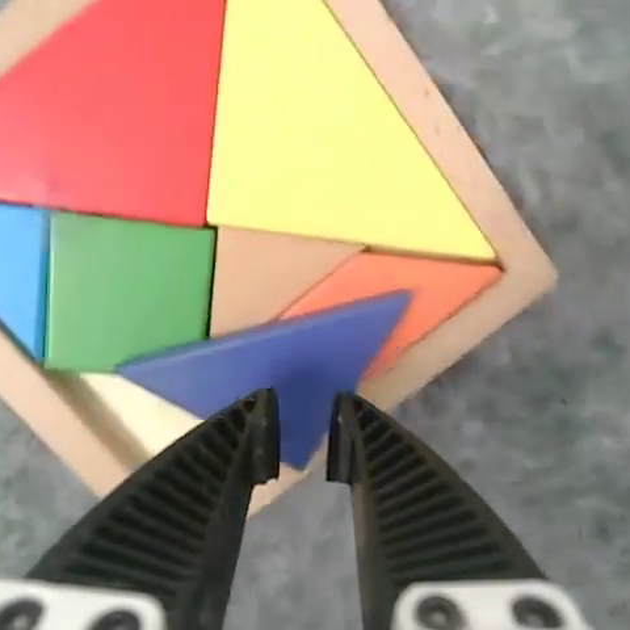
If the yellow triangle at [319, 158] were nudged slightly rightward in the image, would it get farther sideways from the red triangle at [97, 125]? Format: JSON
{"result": "yes"}

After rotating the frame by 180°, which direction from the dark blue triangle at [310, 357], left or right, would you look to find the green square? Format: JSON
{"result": "right"}

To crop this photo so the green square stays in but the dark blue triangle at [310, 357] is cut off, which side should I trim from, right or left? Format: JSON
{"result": "right"}

